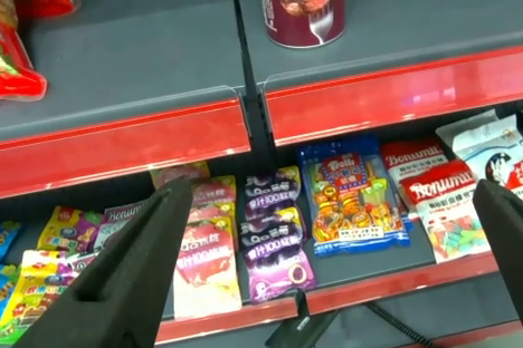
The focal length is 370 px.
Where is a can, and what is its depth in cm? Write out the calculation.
Location: (304, 22)
Edges: (265, 23), (344, 23)
Span in pixels = 344 - 265 = 79 px
Physical span ≈ 6.2 cm
Depth = focal length · physical span / span in pixels = 370 · 6.2 / 79 = 29.0 cm
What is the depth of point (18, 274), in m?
0.682
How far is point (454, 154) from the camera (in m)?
0.689
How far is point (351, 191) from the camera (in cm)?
66.9
